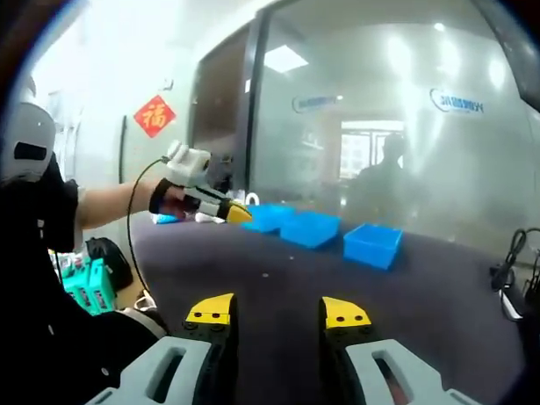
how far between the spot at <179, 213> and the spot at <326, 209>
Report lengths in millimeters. The distance is about 630 mm.
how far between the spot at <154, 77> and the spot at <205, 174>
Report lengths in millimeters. The distance is about 1844 mm.
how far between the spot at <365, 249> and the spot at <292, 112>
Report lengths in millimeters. The distance is about 751 mm.
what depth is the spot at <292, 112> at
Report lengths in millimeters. 851 mm.
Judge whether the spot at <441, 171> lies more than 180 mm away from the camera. Yes.
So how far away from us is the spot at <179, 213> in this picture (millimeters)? The depth is 318 mm.
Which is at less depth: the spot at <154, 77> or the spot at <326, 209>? Pretty sure it's the spot at <326, 209>.
